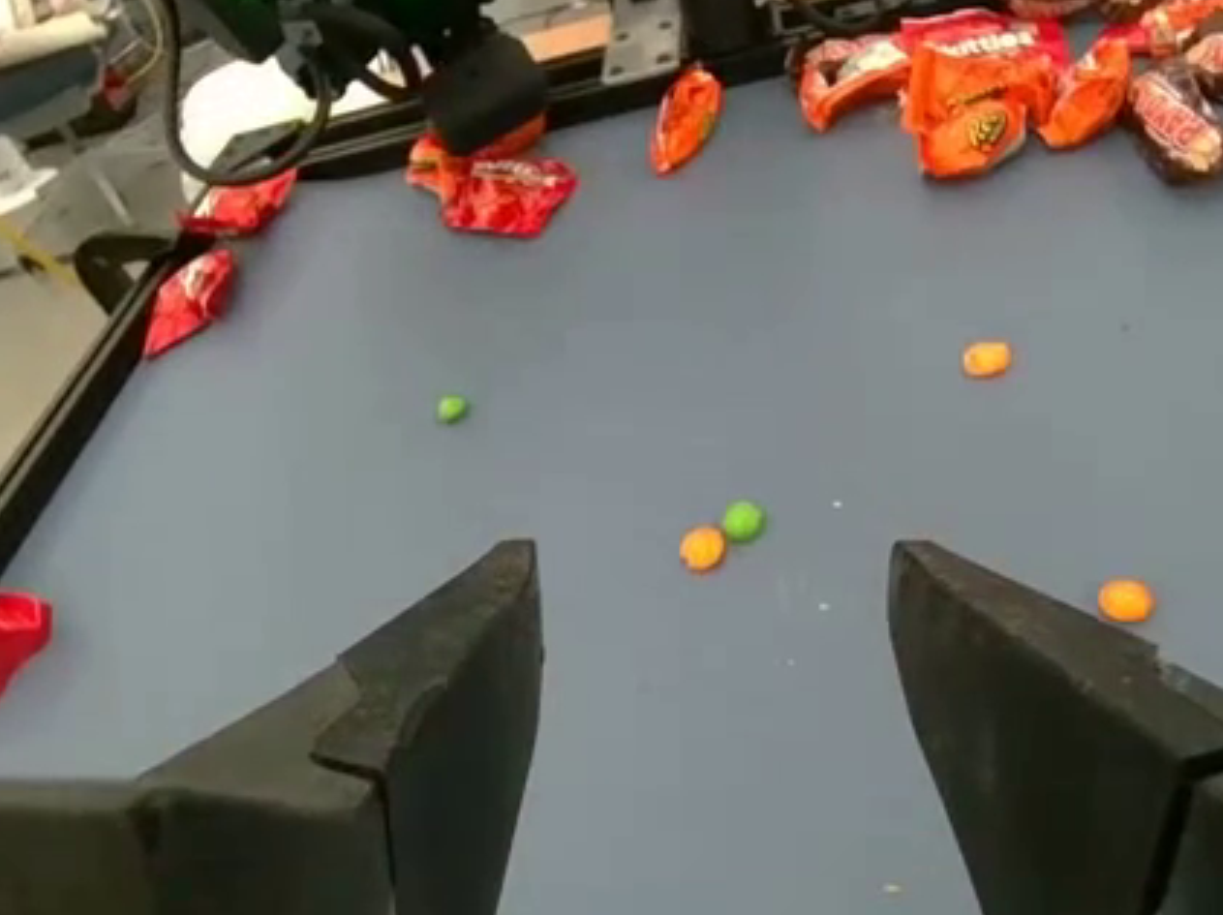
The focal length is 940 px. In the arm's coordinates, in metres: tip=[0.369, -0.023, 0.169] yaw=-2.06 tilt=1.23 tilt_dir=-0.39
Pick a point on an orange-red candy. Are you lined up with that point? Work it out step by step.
Orange-red candy: at (1128, 599)
Going straight down, the gripper lands: below the picture
Error right in the picture ≈ 0.094 m
Error up in the picture ≈ 0.108 m
Picture right, in the arm's axes = (cos(yaw), sin(yaw)) = (cos(-2.06), sin(-2.06)) = (-0.470, -0.883)
Picture up, in the arm's axes = (-sin(yaw), cos(yaw)) = (0.883, -0.470)
Move = error right × picture right + error up × picture up = 0.094 × (-0.470, -0.883) + 0.108 × (0.883, -0.470) = (0.051, -0.134) m
Goal = tip + move = (0.369, -0.023) + (0.051, -0.134) = (0.420, -0.157) m
Length of the move = √(0.051² + (-0.134)²) = 0.143 m
Lined up (within 0.02 m)? 0.143 ≥ 0.02, so no
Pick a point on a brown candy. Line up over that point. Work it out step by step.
Brown candy: at (1198, 146)
Going straight down, the gripper lands: below the picture
Error right in the picture ≈ 0.193 m
Error up in the picture ≈ 0.304 m
Picture right, in the arm's axes = (cos(yaw), sin(yaw)) = (cos(-2.06), sin(-2.06)) = (-0.470, -0.883)
Picture up, in the arm's axes = (-sin(yaw), cos(yaw)) = (0.883, -0.470)
Move = error right × picture right + error up × picture up = 0.193 × (-0.470, -0.883) + 0.304 × (0.883, -0.470) = (0.178, -0.313) m
Goal = tip + move = (0.369, -0.023) + (0.178, -0.313) = (0.547, -0.336) m
Length of the move = √(0.178² + (-0.313)²) = 0.360 m
Lined up before the move (within 0.02 m)? 0.360 ≥ 0.02, so no
